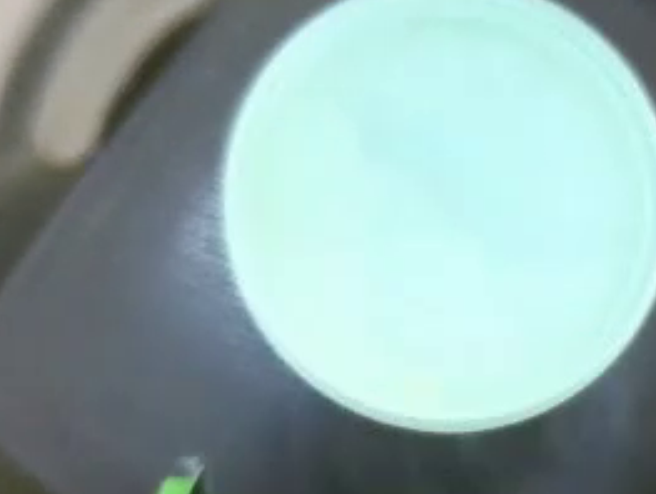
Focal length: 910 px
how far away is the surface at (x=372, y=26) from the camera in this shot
0.226m
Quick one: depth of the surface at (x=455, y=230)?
0.243m
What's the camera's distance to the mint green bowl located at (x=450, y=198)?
0.244m
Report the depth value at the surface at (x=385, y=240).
0.241m
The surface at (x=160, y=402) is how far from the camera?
0.271m
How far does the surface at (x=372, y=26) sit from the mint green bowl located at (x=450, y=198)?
0.052m
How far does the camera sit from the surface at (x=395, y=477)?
0.266m
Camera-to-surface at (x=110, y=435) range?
0.271m
